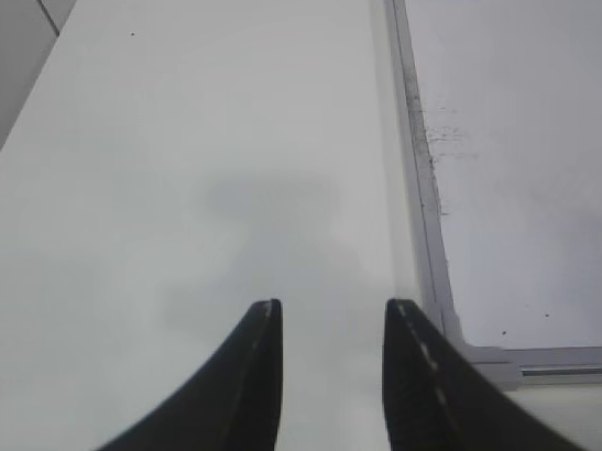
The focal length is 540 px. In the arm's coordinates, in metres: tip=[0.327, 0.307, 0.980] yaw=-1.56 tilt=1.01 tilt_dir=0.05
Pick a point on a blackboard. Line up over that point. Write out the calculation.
Blackboard: at (542, 169)
Spot straight below the gripper: below the picture
Error right in the picture ≈ 0.138 m
Error up in the picture ≈ 0.200 m
Picture right, in the arm's axes = (cos(yaw), sin(yaw)) = (cos(-1.56), sin(-1.56)) = (0.011, -1.000)
Picture up, in the arm's axes = (-sin(yaw), cos(yaw)) = (1.000, 0.011)
Move = error right × picture right + error up × picture up = 0.138 × (0.011, -1.000) + 0.200 × (1.000, 0.011) = (0.202, -0.136) m
New position = tip + move = (0.327, 0.307) + (0.202, -0.136) = (0.529, 0.171) m
Length of the move = √(0.202² + (-0.136)²) = 0.244 m
Lined up before the move (within 0.02 m)? 0.244 ≥ 0.02, so no
